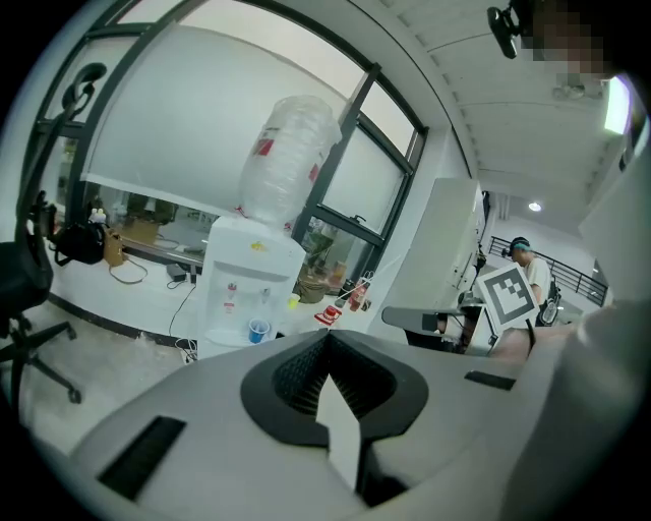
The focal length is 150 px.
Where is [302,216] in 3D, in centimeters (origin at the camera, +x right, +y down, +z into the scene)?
(-16.0, -28.7, 103.0)

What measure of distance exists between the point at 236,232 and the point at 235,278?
0.161 m

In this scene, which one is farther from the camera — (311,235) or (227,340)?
(311,235)

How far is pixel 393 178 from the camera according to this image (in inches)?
55.69

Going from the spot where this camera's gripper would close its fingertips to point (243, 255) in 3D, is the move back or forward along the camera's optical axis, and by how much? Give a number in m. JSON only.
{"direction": "forward", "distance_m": 0.306}

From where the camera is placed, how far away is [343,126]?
0.956 m

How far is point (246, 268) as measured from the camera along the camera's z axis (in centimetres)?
43.2

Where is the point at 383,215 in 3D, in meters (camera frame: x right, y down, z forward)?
(0.607, -0.448, 1.523)

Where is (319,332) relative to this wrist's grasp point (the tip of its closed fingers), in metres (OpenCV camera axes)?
(-0.012, -0.001, -0.009)

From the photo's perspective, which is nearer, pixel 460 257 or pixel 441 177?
pixel 460 257

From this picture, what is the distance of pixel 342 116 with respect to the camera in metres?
0.957

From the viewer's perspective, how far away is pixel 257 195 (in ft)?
1.427

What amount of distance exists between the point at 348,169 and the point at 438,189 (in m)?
0.894

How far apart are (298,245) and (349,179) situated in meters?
0.943

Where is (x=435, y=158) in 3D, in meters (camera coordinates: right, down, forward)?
(1.169, -1.062, 1.259)

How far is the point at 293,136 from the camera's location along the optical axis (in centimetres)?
39.4

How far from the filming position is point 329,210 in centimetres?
114.2

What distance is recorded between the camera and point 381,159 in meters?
1.263

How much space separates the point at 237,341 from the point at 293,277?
0.327 metres

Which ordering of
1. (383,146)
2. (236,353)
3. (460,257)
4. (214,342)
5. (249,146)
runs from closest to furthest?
(236,353), (214,342), (249,146), (460,257), (383,146)

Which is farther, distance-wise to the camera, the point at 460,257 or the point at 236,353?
the point at 460,257

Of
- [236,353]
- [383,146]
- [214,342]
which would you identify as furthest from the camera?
[383,146]

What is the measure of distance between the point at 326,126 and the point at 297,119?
0.102 metres

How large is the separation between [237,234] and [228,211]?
0.663 metres

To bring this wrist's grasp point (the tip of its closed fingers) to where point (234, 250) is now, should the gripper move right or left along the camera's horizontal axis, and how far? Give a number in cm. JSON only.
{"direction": "left", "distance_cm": 26.8}

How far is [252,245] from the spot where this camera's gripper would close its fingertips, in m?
0.391

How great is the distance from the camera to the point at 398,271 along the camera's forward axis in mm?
1386
